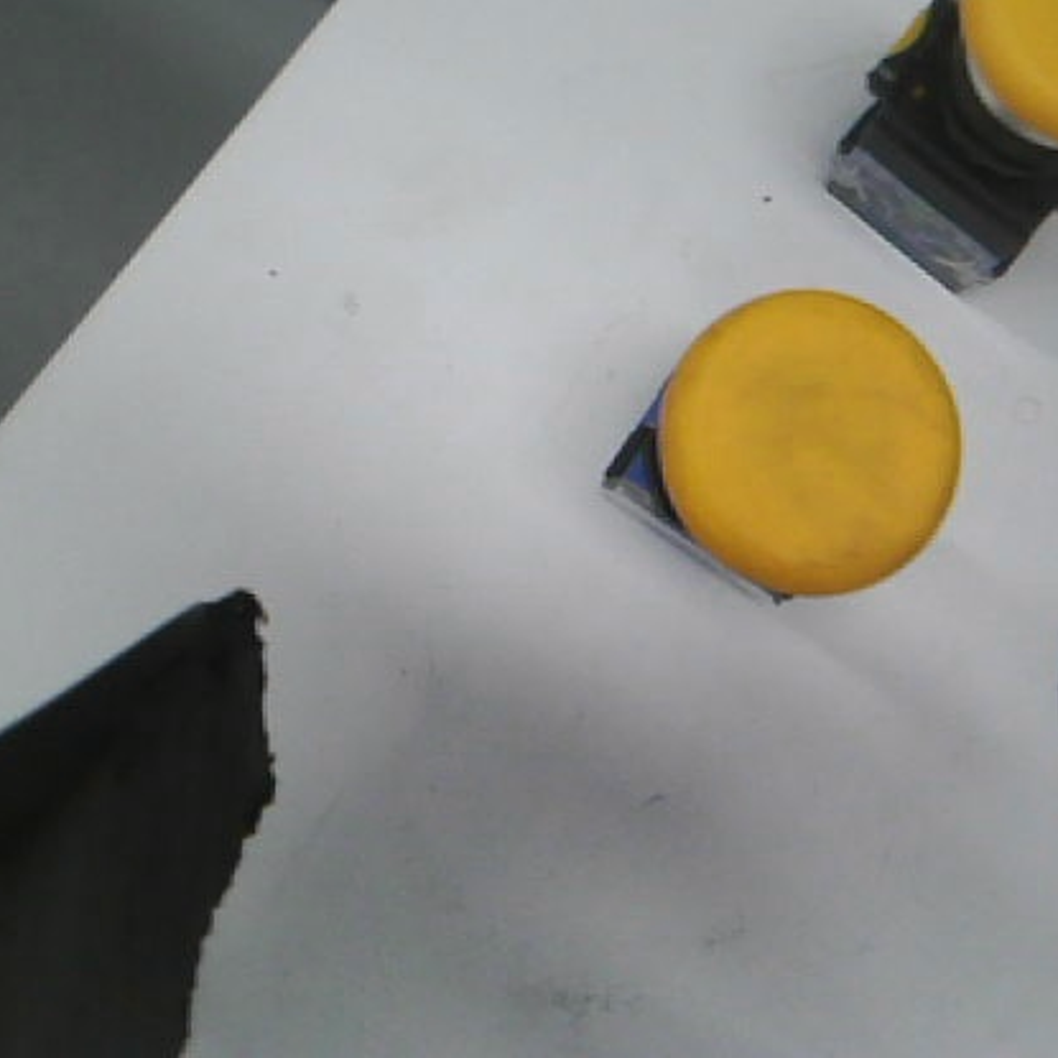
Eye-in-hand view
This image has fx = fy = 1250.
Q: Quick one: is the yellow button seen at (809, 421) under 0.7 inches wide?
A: No
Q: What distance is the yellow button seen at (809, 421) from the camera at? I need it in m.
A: 0.155
